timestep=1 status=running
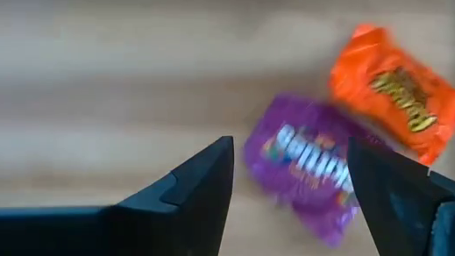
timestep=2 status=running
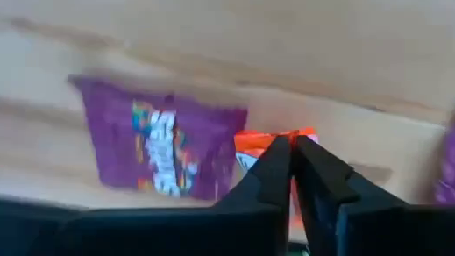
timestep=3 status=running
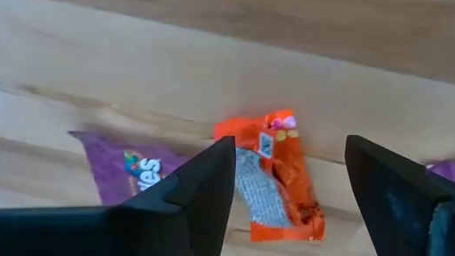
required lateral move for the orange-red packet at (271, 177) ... left
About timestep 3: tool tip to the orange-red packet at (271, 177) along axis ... 13 millimetres
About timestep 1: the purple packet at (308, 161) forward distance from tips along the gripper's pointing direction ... 52 millimetres
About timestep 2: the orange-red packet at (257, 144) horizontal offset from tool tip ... 16 millimetres to the left
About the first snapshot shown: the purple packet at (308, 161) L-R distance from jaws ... 12 millimetres to the right
